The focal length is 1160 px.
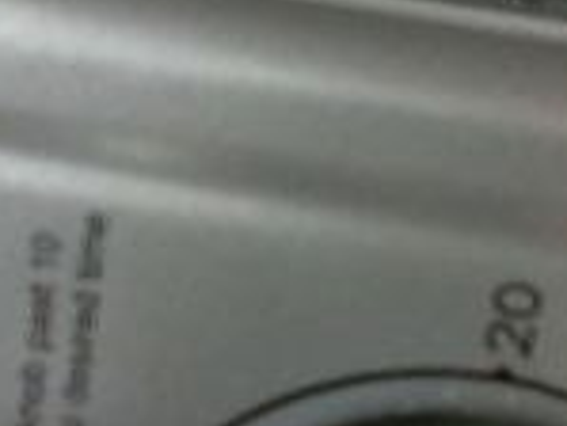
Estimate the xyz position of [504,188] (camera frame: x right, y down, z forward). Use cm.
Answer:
(1.2, -0.1, 6.2)

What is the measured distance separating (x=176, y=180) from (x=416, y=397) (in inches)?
0.71

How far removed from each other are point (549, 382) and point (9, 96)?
33 mm

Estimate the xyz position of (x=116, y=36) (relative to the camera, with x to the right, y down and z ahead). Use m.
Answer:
(-0.009, -0.009, 0.063)

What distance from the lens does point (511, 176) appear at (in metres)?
0.062

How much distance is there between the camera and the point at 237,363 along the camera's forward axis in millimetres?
65

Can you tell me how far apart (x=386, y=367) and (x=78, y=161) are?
0.80 inches

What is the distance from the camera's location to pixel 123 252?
2.52 inches

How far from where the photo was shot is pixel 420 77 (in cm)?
6.3

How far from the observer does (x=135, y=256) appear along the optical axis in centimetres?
6.4

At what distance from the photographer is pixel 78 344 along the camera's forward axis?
65 mm

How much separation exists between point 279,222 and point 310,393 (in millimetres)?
10

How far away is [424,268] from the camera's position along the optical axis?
0.206 ft

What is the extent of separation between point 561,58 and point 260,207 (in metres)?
0.019

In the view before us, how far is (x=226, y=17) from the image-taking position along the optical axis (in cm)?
6.4

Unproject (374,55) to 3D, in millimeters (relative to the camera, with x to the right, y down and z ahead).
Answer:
(5, -9, 63)

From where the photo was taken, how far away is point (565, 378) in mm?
63
